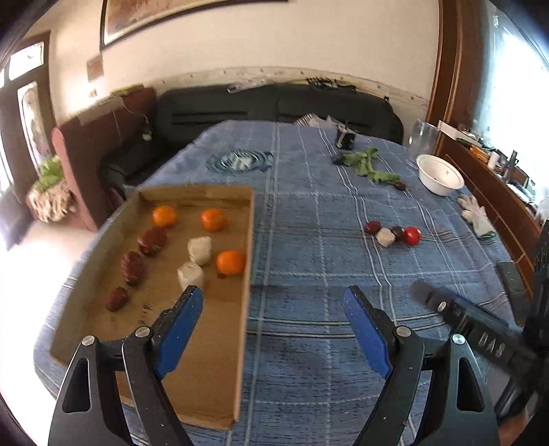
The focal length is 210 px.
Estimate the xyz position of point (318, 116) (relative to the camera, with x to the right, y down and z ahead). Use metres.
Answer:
(0.294, -0.741, 1.209)

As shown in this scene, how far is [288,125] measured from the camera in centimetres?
67.7

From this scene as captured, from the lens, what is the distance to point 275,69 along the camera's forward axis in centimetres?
123.3

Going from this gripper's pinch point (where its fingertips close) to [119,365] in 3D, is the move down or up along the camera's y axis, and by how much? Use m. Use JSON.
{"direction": "down", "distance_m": 0.024}

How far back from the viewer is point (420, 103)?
114.5cm

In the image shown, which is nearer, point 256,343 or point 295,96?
point 256,343

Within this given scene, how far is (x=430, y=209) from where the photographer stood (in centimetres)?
35.9

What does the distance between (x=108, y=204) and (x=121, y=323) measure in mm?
1534

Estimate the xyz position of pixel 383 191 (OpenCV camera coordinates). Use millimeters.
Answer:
(224, -78, 383)

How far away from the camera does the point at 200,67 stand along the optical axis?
124.9 centimetres

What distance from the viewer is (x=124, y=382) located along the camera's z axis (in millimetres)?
126

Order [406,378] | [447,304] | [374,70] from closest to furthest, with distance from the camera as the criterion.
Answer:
[406,378], [447,304], [374,70]

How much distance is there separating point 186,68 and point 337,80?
1213 mm

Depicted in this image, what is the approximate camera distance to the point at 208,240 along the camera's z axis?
9.41 inches

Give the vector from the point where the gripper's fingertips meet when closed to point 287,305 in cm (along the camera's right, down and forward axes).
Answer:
(1.6, 4.7, 8.9)

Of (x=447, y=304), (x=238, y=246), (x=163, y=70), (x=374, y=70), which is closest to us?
(x=447, y=304)

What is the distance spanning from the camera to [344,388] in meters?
0.151

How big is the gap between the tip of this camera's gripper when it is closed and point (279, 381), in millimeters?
107

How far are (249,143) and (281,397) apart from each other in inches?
22.25

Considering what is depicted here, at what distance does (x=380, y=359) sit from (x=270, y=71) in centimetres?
170.7

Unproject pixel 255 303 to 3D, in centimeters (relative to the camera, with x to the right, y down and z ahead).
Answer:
(-2.0, 7.8, 21.9)

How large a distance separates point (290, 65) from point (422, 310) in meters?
1.646

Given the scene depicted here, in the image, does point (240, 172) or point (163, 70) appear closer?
point (240, 172)

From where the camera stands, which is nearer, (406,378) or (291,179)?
(406,378)

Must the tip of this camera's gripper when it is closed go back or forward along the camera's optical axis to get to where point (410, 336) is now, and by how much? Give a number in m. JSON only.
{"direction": "back", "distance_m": 0.067}

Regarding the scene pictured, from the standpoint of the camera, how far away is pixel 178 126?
132.1 centimetres

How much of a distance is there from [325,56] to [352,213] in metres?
1.468
